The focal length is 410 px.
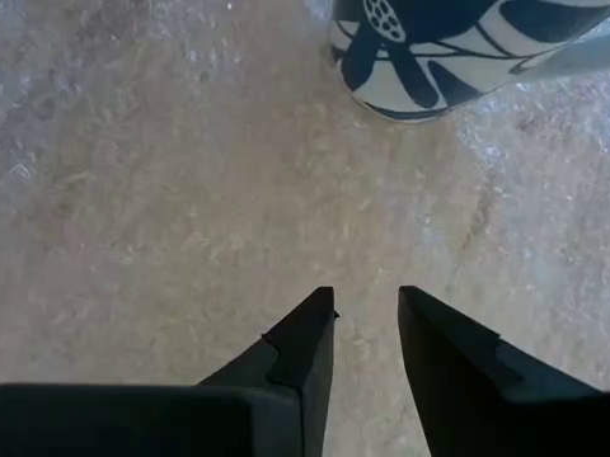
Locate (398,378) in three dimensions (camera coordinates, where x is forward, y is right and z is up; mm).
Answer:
(152, 35, -56)

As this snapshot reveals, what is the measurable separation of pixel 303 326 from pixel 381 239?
0.296ft

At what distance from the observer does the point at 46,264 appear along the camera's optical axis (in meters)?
0.134

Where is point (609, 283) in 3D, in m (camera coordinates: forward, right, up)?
(0.183, 0.140, -0.025)

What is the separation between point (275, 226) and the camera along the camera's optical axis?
0.154 metres

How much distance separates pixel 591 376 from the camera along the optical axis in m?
0.171

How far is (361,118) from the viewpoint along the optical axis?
17.2 centimetres

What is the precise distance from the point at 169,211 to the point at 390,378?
10.1 centimetres

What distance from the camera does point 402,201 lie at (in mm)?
168

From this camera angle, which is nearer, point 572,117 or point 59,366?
point 59,366

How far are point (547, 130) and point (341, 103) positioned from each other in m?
0.103

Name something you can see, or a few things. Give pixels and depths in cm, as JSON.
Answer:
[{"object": "wrap", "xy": [160, 191], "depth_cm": 14.7}]

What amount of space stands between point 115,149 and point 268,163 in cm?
5.4

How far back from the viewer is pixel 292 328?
0.078m

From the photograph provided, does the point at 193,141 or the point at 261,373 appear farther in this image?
the point at 193,141

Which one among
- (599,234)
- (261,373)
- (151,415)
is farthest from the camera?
(599,234)

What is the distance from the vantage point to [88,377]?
13.0 cm

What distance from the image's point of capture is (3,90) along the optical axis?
0.141 meters
